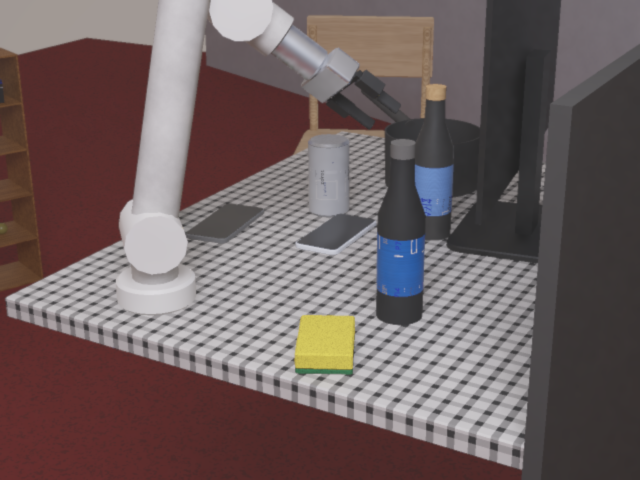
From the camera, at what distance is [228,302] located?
138.4cm

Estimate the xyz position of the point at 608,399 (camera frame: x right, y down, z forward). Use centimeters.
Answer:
(35.1, 19.4, 126.8)

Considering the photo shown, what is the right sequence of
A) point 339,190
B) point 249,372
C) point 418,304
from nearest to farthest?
point 249,372, point 418,304, point 339,190

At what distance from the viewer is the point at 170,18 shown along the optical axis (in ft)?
4.069

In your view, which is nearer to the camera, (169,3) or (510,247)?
(169,3)

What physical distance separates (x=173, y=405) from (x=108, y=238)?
1278mm

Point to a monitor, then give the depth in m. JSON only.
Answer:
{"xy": [512, 129], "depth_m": 1.460}

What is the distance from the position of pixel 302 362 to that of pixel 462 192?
66.6 cm

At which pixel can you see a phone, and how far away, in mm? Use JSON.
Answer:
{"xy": [335, 234], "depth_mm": 1586}

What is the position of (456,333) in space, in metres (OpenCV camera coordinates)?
(0.170, 0.116, 1.295)

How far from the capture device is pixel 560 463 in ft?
3.649

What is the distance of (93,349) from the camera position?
309.0 centimetres

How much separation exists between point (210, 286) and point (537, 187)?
51.7cm

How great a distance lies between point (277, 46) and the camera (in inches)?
51.99

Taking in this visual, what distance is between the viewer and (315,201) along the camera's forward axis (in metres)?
1.673

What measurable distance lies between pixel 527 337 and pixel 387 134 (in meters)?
0.597

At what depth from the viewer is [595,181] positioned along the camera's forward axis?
1.023 m

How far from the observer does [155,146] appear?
1.290m

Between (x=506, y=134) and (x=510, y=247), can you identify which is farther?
(x=510, y=247)
